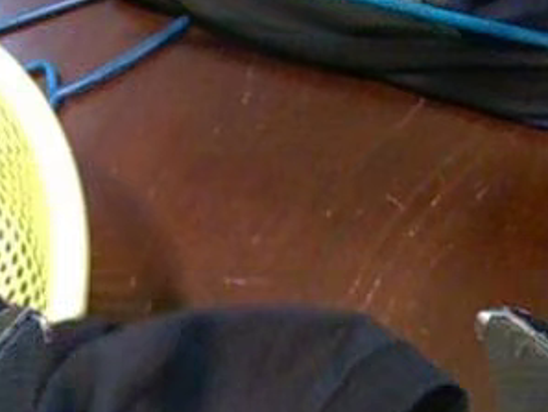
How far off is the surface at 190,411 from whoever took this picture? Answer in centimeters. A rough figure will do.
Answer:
~22 cm
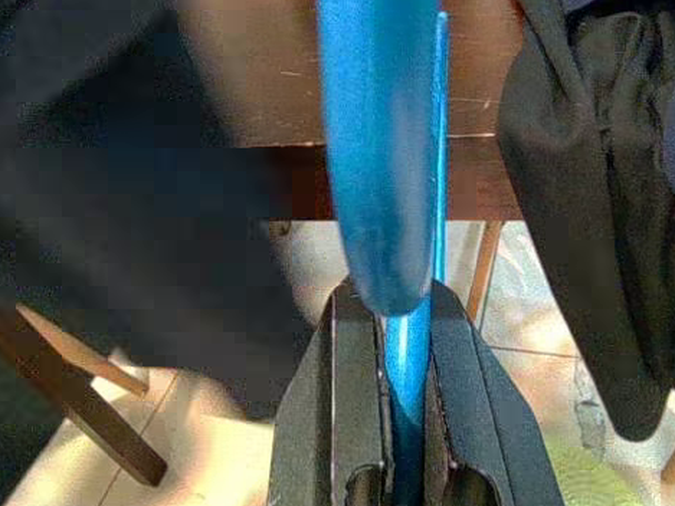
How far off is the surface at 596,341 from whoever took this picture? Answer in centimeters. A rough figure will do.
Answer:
~35 cm
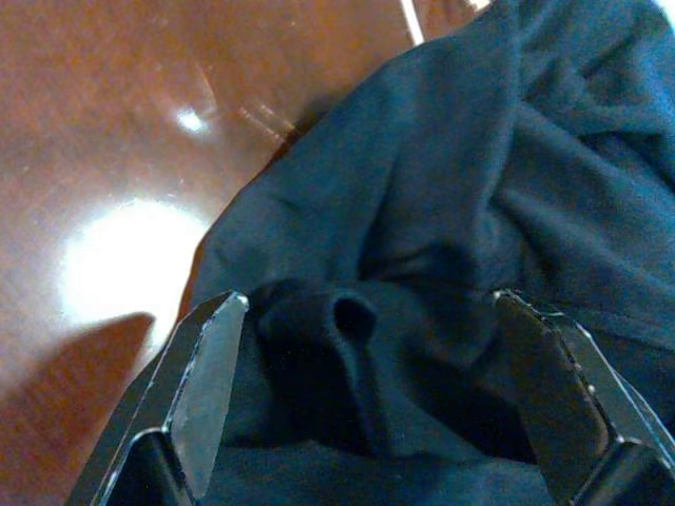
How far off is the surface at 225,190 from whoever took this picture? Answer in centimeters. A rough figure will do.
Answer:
~15 cm
